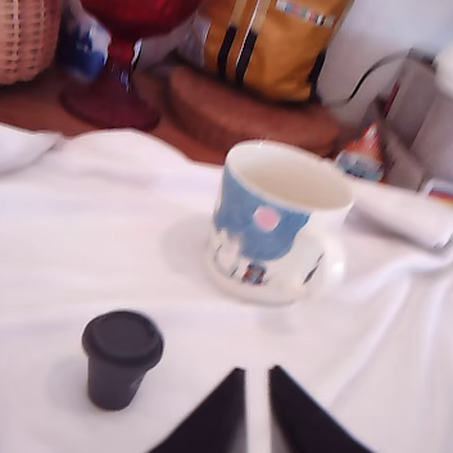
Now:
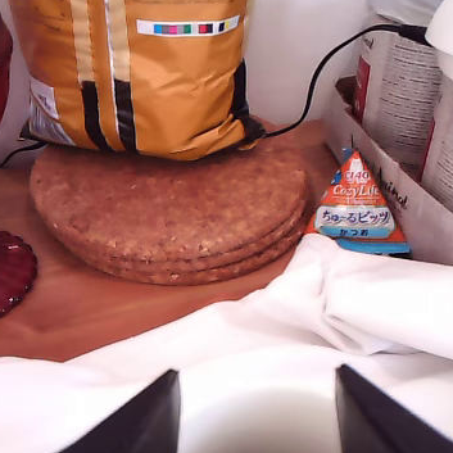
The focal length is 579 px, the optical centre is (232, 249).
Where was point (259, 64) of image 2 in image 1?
[333, 67]
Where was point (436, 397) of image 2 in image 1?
[371, 242]
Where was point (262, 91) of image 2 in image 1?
[329, 86]
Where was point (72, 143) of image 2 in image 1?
[203, 65]
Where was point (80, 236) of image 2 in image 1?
[195, 107]
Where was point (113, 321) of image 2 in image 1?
[200, 155]
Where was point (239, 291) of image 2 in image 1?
hidden
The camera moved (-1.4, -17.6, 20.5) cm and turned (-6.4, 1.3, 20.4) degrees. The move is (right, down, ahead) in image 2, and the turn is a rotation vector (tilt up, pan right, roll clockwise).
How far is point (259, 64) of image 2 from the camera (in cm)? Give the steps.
Same point in image 1: (333, 67)
Lens distortion: small
Corrected for the turn = (333, 67) rotated by (6.4, -1.3, -20.4) degrees = (240, -28)
Shift in y = -28 - 64 = -92 px
Pixels from centre = -28 - 249 = -277 px
Depth = (focal length * move down - pixels from centre * move ahead) / shift = (579 * (-17.6) - (-277) * 20.5) / (-92) = (-10190.4 - (-5678.5)) / (-92) = -4511.9 / (-92) = 49.0 cm
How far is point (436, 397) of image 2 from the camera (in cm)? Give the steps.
Same point in image 1: (371, 242)
Lens distortion: small
Corrected for the turn = (371, 242) rotated by (6.4, -1.3, -20.4) degrees = (336, 132)
Shift in y = 132 - 397 = -265 px
Pixels from centre = 132 - 249 = -117 px
Depth = (focal length * move down - pixels from centre * move ahead) / shift = (579 * (-17.6) - (-117) * 20.5) / (-265) = (-10190.4 - (-2398.5)) / (-265) = -7791.9 / (-265) = 29.4 cm
